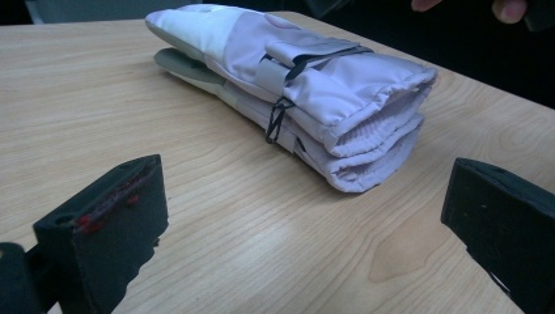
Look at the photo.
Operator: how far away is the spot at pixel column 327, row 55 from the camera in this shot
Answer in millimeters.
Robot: 179mm.
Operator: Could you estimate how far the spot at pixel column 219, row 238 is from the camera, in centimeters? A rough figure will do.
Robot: 15cm.
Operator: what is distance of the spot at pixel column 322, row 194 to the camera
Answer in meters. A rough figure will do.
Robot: 0.18m.
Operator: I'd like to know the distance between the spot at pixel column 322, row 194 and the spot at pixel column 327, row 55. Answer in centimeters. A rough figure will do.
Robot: 9cm.
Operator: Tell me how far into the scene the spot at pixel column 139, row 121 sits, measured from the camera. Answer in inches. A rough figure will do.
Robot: 9in.
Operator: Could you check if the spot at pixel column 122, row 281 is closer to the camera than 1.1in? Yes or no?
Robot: No.
